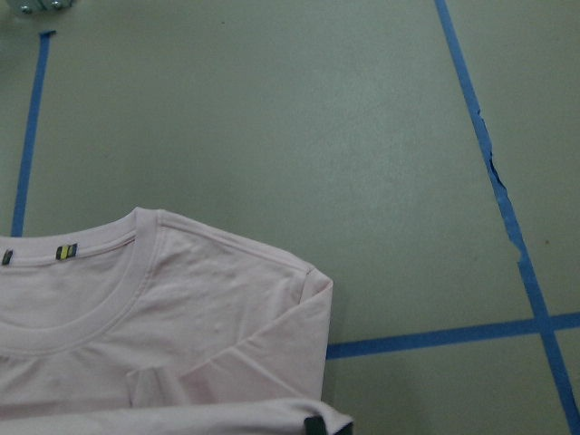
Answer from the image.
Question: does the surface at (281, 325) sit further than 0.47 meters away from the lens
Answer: no

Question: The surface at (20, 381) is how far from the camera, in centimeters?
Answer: I'd estimate 30.1 centimeters.

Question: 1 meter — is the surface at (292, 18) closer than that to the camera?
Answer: yes

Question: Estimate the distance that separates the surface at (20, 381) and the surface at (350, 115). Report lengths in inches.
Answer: About 13.0 inches apart.

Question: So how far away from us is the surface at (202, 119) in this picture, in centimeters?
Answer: About 37.8 centimeters from the camera.

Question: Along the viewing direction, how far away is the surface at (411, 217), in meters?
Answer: Around 0.328 meters.

